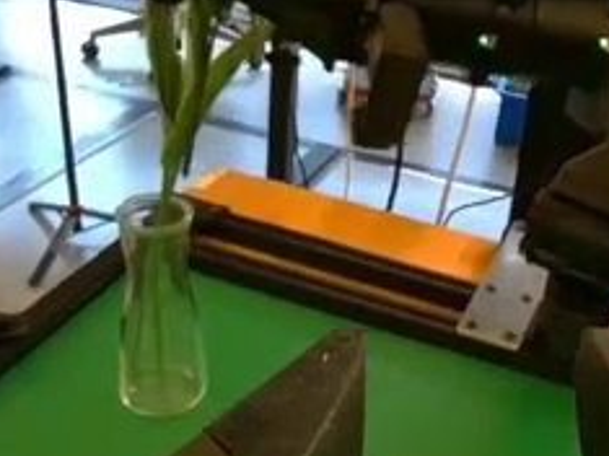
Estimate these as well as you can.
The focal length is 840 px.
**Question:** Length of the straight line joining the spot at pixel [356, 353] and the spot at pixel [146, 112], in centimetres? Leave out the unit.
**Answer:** 313.0

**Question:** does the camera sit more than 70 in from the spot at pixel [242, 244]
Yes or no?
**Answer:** no

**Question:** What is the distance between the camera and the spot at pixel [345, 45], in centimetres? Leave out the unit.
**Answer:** 39.4

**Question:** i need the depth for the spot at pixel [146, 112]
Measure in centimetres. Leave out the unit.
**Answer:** 314.2

